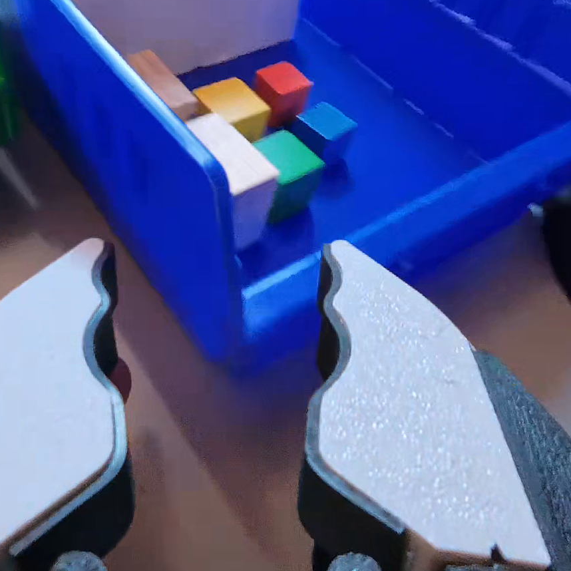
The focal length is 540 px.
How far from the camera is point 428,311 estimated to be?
0.11 meters

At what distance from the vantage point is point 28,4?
160mm

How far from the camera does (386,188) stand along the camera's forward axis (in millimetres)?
265

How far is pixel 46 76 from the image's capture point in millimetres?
182

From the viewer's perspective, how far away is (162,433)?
17.4 cm
